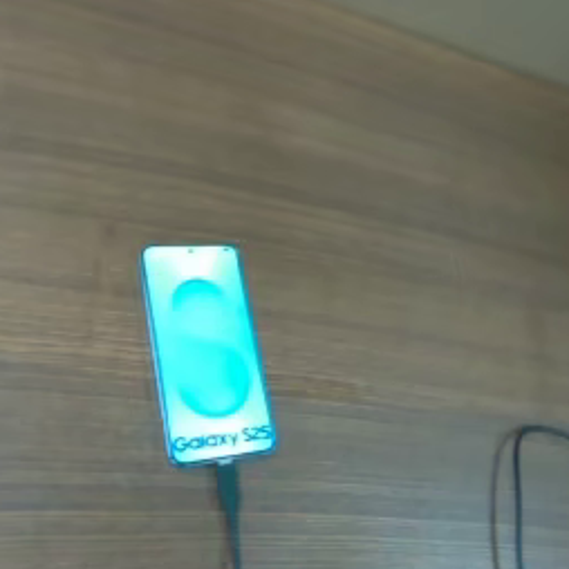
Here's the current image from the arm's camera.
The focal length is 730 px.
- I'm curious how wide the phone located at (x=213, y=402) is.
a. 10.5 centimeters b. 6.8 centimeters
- b
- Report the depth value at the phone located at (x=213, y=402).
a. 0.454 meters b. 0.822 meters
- a
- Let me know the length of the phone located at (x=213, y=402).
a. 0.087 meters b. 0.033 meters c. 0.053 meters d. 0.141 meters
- d
